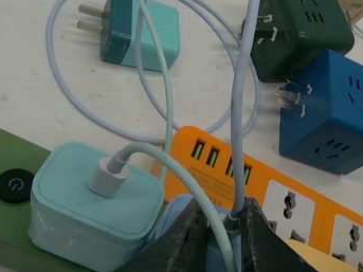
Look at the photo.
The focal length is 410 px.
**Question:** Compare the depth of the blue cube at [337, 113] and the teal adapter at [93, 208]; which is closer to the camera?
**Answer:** the teal adapter

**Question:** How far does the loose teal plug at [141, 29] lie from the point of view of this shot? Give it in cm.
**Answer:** around 25.5 cm

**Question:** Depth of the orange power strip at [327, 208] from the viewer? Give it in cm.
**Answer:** around 24.4 cm

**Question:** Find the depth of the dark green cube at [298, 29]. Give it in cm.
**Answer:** around 26.8 cm

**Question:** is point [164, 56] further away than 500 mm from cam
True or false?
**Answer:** false

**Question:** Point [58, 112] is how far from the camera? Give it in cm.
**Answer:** around 24.4 cm

